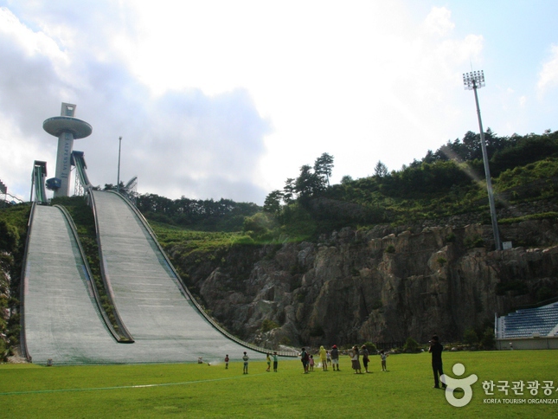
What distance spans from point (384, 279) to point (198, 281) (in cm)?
2017

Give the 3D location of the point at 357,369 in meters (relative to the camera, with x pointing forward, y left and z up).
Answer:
(18.51, -3.13, -6.34)

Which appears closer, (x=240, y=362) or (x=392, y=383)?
(x=392, y=383)

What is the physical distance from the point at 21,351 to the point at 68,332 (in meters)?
3.35

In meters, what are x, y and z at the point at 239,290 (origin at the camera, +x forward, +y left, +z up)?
(46.89, 4.00, -8.14)

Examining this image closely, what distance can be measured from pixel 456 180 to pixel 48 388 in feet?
192

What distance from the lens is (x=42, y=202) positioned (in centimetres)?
7692

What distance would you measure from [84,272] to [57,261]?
3.36 m

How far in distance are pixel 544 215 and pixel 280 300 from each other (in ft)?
80.5

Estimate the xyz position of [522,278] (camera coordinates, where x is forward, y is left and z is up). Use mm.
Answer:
(35759, -18672, -5287)

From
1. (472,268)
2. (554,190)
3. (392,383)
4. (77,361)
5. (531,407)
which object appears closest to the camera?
(531,407)

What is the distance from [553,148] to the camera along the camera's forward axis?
208 ft

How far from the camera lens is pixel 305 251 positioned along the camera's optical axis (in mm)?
47679

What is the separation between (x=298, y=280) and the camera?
44682 millimetres

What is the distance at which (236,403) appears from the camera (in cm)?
1072

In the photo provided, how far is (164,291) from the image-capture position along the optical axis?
43092 mm

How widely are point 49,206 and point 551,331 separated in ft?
201

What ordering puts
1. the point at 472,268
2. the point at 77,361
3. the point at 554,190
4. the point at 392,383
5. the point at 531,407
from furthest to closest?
the point at 554,190 > the point at 472,268 > the point at 77,361 > the point at 392,383 > the point at 531,407

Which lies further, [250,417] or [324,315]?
[324,315]

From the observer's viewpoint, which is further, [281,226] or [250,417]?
[281,226]

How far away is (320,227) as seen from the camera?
174 feet

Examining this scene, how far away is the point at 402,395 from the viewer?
1076cm

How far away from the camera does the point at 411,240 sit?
42.3m
